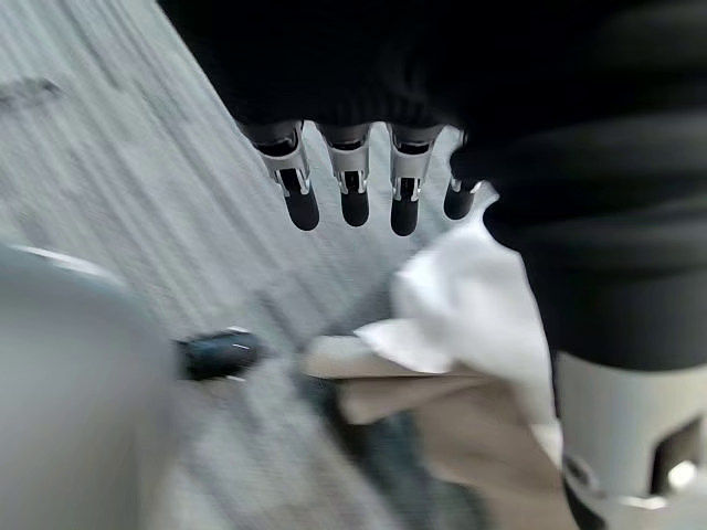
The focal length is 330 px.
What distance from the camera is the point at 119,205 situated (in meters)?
0.57

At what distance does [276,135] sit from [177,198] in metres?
0.57

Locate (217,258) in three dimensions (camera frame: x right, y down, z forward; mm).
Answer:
(-248, -28, 569)

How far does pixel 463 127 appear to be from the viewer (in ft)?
0.22

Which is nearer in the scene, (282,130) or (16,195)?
(282,130)

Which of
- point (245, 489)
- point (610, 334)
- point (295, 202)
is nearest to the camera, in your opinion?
point (610, 334)

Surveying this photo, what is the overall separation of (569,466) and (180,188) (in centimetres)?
66.0

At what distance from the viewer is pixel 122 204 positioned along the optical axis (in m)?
0.57

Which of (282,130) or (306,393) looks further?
(306,393)

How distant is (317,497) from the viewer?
1.741 ft

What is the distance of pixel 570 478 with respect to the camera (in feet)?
0.27

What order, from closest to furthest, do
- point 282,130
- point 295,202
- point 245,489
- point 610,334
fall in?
1. point 610,334
2. point 282,130
3. point 295,202
4. point 245,489

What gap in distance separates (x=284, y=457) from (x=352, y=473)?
0.12 m

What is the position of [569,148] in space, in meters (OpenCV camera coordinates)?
(0.032, -0.020, 0.052)

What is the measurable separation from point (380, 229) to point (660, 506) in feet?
1.96

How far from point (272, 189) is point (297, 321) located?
0.26 metres

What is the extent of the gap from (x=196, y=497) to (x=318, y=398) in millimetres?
220

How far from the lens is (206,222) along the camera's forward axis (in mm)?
582

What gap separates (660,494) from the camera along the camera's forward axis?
0.07 meters

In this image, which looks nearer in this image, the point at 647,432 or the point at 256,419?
the point at 647,432

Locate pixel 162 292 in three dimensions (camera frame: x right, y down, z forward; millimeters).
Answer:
(-323, 27, 541)

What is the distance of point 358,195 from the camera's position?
18.1 centimetres

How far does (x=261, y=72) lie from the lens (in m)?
0.07
